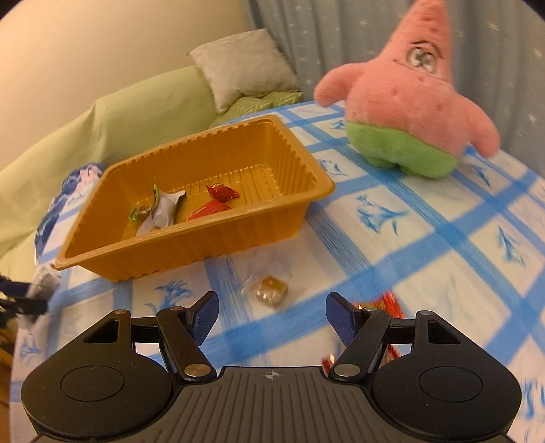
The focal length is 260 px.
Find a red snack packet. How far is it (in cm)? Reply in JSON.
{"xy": [222, 193], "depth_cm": 29.7}
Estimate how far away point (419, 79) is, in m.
0.200
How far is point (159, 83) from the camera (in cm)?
102.4
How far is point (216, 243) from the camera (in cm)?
22.5
